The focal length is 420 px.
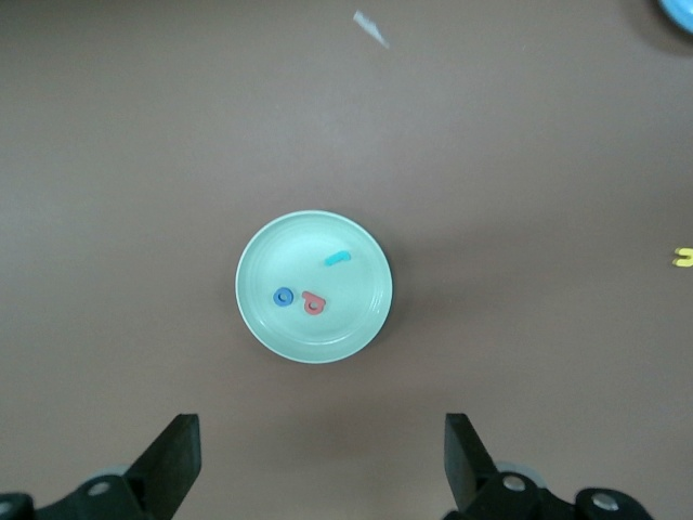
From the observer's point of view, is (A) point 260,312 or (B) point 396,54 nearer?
(B) point 396,54

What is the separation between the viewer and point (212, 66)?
50.4 cm

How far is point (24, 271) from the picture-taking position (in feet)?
1.836

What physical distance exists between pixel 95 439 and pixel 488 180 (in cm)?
65.9

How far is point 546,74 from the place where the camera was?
0.498 metres

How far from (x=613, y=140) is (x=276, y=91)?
417 millimetres

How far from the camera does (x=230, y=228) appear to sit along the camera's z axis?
54.3 centimetres

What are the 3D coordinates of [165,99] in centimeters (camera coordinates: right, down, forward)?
(-22.7, -20.3, 51.2)

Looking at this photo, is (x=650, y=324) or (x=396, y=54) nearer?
(x=396, y=54)

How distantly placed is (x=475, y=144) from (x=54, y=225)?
55.3cm

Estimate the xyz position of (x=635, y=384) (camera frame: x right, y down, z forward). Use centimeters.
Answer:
(39.4, 16.5, 57.5)

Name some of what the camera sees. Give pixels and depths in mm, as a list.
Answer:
- green plate (266, 255): 541 mm

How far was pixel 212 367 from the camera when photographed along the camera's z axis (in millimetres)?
582

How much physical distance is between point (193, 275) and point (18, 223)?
0.238m

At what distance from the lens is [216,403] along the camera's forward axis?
59.2 centimetres

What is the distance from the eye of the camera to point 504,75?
0.500 m

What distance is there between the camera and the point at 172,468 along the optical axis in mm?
128

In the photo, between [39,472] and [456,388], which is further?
[39,472]
